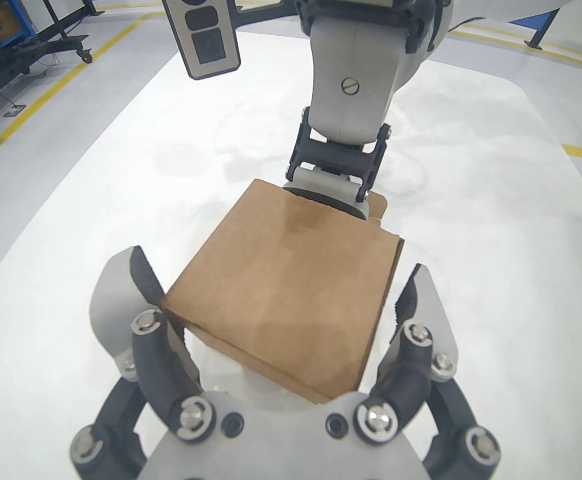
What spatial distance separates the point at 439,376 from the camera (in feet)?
0.248

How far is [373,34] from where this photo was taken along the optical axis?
88 millimetres

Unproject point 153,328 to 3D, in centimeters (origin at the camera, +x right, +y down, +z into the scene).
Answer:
(-4.5, 2.9, 7.7)

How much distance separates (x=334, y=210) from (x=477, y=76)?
0.505m

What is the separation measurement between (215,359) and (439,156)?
1.020ft

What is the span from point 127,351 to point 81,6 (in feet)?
13.227

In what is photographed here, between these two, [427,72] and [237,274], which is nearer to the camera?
[237,274]

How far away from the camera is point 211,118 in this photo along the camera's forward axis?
0.296 meters

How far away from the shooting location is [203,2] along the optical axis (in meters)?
0.122

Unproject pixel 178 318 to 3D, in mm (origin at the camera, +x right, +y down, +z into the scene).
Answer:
(-44, 30, 91)

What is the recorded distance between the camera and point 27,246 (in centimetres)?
19.0

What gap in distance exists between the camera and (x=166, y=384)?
0.064 metres

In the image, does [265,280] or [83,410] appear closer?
[265,280]

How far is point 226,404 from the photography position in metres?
0.058

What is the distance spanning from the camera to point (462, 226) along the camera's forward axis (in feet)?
0.749

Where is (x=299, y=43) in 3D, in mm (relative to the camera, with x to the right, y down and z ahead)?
(14, -342, 429)

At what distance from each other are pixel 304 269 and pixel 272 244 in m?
0.018

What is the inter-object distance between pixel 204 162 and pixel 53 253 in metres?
0.154

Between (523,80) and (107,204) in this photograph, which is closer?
(107,204)

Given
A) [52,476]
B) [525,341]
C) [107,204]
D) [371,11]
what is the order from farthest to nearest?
1. [107,204]
2. [525,341]
3. [52,476]
4. [371,11]

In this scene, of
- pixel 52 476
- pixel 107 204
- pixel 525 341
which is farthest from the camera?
pixel 107 204

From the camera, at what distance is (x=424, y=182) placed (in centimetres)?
25.8

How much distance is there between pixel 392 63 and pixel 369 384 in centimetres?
17.0
